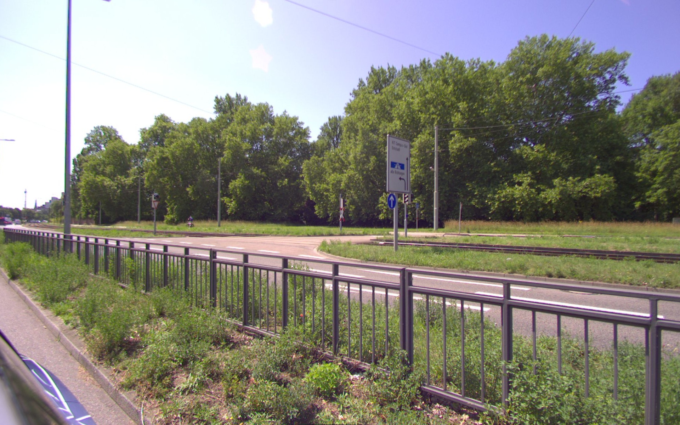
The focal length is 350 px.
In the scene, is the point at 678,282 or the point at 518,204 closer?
the point at 678,282

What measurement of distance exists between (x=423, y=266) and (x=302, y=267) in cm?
395

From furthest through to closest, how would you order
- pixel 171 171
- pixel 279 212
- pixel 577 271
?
pixel 171 171
pixel 279 212
pixel 577 271

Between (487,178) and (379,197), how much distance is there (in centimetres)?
1372

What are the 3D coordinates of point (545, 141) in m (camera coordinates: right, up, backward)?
(24.47, 7.84, -41.01)

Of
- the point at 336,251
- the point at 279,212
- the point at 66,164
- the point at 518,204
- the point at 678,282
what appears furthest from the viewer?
the point at 279,212

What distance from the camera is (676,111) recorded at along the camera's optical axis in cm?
4933

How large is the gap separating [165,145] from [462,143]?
5985 centimetres

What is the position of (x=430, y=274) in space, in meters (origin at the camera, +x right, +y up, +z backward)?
(2.88, -1.84, -10.59)

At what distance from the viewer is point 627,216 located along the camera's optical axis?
122 ft

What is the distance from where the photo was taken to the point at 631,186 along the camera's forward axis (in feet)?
129

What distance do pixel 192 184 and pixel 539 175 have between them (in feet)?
220

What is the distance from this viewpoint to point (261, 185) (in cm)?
6362

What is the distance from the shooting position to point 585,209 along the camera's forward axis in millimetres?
37410

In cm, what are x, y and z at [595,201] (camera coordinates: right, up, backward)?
(2691, 97, -3647)

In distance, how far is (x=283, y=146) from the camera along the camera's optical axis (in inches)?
2714

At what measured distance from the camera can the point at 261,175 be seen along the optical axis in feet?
207

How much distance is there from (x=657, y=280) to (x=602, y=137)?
40601 mm

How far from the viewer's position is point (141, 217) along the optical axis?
262 ft

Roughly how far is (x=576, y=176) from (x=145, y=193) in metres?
80.6

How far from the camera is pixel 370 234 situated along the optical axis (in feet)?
102

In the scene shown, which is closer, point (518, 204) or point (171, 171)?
point (518, 204)
